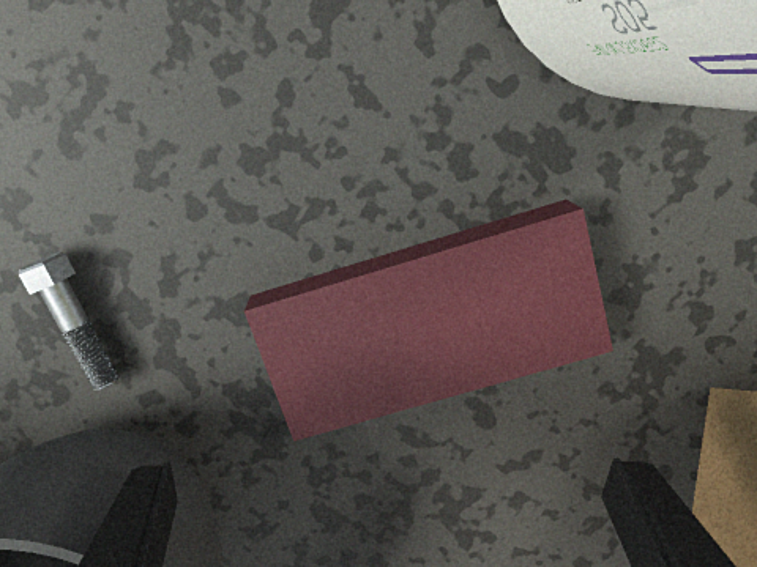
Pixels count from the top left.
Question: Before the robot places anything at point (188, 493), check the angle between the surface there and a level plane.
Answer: 76 deg

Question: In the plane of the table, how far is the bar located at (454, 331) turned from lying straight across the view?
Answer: 17 deg

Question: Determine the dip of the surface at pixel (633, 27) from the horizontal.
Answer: 90 deg

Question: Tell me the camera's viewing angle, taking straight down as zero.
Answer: 18 deg

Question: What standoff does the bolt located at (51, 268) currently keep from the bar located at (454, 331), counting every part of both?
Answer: 3 cm

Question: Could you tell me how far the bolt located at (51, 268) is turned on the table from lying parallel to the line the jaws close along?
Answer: 69 deg

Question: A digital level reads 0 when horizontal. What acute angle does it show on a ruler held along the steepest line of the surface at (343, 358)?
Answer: 0 deg

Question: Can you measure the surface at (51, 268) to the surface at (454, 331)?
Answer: 8 cm

